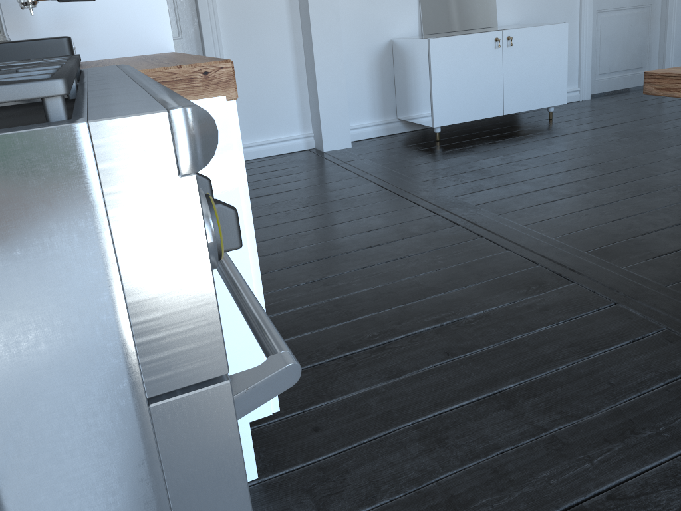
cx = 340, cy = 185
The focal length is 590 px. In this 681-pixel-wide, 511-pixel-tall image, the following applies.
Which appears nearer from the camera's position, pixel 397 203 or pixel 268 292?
pixel 268 292

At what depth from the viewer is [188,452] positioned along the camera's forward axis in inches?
15.5

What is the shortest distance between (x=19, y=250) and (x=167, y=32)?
1518mm

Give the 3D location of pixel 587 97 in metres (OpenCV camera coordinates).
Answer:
(2.24, -0.80, 5.31)

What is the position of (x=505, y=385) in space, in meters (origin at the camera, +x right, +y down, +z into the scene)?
(0.42, 0.51, 1.48)

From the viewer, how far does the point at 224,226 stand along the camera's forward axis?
1.53 ft

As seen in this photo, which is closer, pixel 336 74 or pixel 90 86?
pixel 90 86

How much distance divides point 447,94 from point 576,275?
2.30 meters

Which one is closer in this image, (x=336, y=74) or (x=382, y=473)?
(x=382, y=473)

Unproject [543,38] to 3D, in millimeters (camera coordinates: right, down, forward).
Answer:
(1497, -1084, 4329)

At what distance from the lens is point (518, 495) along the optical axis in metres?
1.15

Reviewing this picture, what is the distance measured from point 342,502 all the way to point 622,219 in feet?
6.01

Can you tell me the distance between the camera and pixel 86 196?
333mm

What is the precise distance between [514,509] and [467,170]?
8.08 feet

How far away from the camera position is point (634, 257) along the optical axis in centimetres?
212

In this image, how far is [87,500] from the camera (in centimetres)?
37

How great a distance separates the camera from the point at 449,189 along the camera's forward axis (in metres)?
3.10

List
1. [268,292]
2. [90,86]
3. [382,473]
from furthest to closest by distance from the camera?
[268,292], [382,473], [90,86]

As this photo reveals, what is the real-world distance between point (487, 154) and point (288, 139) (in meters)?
1.43

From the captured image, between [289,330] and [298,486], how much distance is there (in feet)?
2.11

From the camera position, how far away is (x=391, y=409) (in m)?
1.44

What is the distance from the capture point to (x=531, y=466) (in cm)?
122

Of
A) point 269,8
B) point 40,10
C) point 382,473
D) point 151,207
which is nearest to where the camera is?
point 151,207
